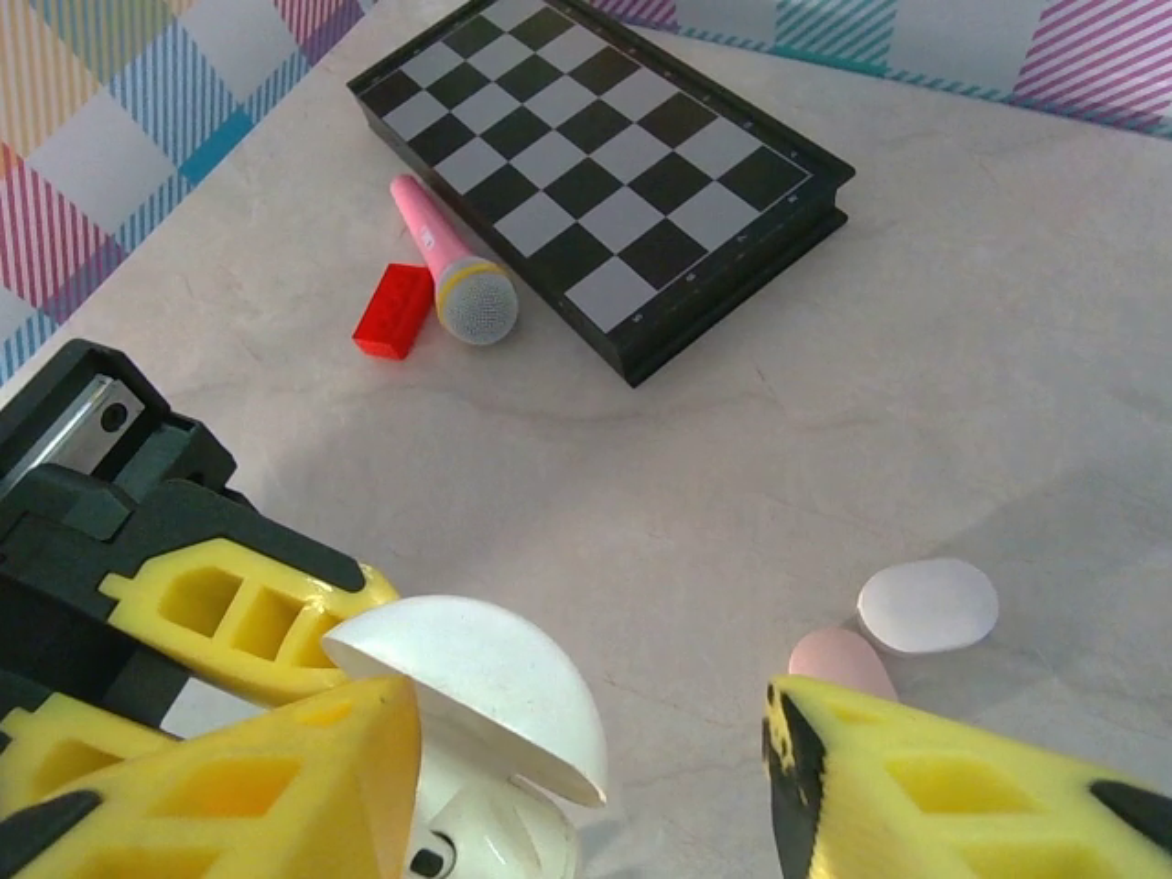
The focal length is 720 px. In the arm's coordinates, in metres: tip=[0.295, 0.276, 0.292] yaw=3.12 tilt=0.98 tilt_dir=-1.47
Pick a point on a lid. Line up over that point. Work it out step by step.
Lid: at (486, 687)
Where the gripper would land: (592, 716)
Error right in the picture ≈ -0.013 m
Error up in the picture ≈ 0.004 m
Picture right, in the arm's axes = (cos(yaw), sin(yaw)) = (cos(3.12), sin(3.12)) = (-1.000, 0.022)
Picture up, in the arm's axes = (-sin(yaw), cos(yaw)) = (-0.022, -1.000)
Move = error right × picture right + error up × picture up = -0.013 × (-1.000, 0.022) + 0.004 × (-0.022, -1.000) = (0.013, -0.004) m
Goal = tip + move = (0.295, 0.276) + (0.013, -0.004) = (0.308, 0.272) m
Distance to move = √(0.013² + (-0.004)²) = 0.014 m
Lined up already (within 0.02 m)? 0.014 < 0.02, so yes
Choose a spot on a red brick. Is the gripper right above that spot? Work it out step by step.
Red brick: at (389, 312)
Where the gripper would land: (592, 716)
Error right in the picture ≈ -0.174 m
Error up in the picture ≈ 0.293 m
Picture right, in the arm's axes = (cos(yaw), sin(yaw)) = (cos(3.12), sin(3.12)) = (-1.000, 0.022)
Picture up, in the arm's axes = (-sin(yaw), cos(yaw)) = (-0.022, -1.000)
Move = error right × picture right + error up × picture up = -0.174 × (-1.000, 0.022) + 0.293 × (-0.022, -1.000) = (0.168, -0.297) m
Goal = tip + move = (0.295, 0.276) + (0.168, -0.297) = (0.463, -0.021) m
Distance to move = √(0.168² + (-0.297)²) = 0.341 m
Lined up (within 0.02 m)? 0.341 ≥ 0.02, so no
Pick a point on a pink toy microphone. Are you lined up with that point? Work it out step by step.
Pink toy microphone: at (449, 275)
Where the gripper would land: (592, 716)
Error right in the picture ≈ -0.122 m
Error up in the picture ≈ 0.290 m
Picture right, in the arm's axes = (cos(yaw), sin(yaw)) = (cos(3.12), sin(3.12)) = (-1.000, 0.022)
Picture up, in the arm's axes = (-sin(yaw), cos(yaw)) = (-0.022, -1.000)
Move = error right × picture right + error up × picture up = -0.122 × (-1.000, 0.022) + 0.290 × (-0.022, -1.000) = (0.116, -0.293) m
Goal = tip + move = (0.295, 0.276) + (0.116, -0.293) = (0.411, -0.017) m
Distance to move = √(0.116² + (-0.293)²) = 0.315 m
Lined up (within 0.02 m)? 0.315 ≥ 0.02, so no
